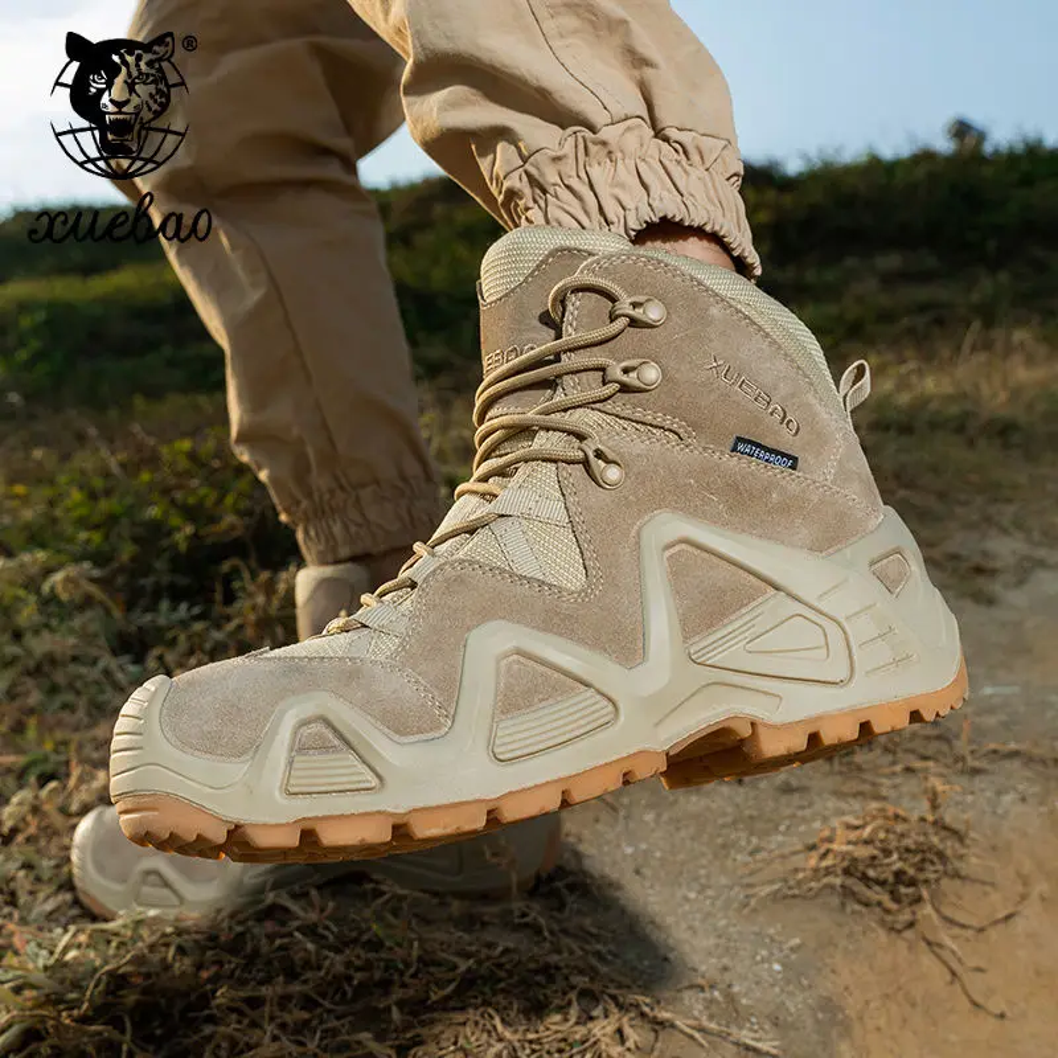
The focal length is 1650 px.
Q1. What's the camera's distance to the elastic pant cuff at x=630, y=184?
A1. It's roughly 59.6 centimetres from the lens.

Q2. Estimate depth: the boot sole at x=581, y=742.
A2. The boot sole at x=581, y=742 sits about 58.3 centimetres away.

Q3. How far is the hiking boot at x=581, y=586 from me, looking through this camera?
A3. Approximately 60.0 centimetres.

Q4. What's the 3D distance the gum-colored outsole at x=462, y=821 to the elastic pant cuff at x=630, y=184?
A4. About 23.4 centimetres, straight-line.

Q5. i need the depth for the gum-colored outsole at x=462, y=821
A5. Roughly 56.5 centimetres.

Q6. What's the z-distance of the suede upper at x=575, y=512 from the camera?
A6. 60.4 centimetres from the camera.

